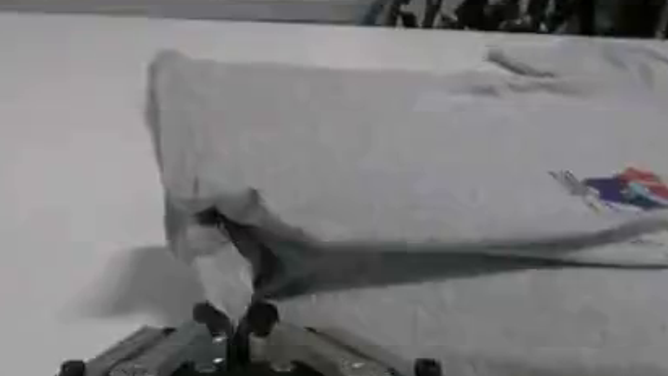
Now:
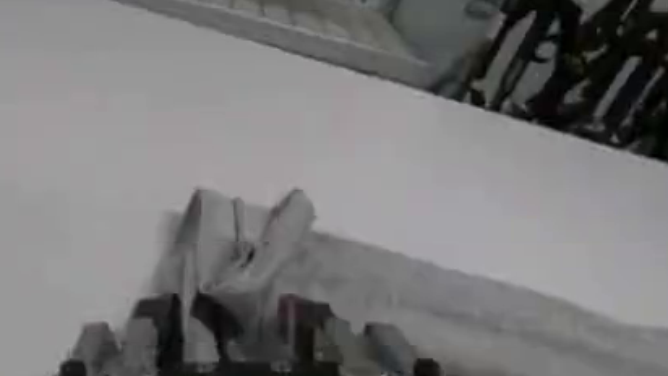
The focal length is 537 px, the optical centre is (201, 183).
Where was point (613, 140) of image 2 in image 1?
[542, 28]
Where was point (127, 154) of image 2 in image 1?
[87, 158]
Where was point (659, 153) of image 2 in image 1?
[587, 30]
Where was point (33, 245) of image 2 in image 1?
[19, 267]
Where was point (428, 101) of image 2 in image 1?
[363, 34]
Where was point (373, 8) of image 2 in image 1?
out of view
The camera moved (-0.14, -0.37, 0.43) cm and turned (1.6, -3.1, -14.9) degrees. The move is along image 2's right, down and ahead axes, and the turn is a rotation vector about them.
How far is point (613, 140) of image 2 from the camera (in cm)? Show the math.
Same point in image 1: (542, 28)
Lens distortion: small
Without the rotation = (542, 28) rotated by (-1.6, 3.1, 14.9) degrees = (610, 138)
Parallax in x = 610 - 613 = -3 px, too small to triangulate
Estimated depth: about 117.7 cm
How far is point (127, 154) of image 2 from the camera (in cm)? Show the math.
Same point in image 1: (87, 158)
Lens distortion: small
Without the rotation = (87, 158) rotated by (-1.6, 3.1, 14.9) degrees = (125, 149)
Parallax in y = 149 - 154 = -5 px, too small to triangulate
Estimated depth: about 32.9 cm
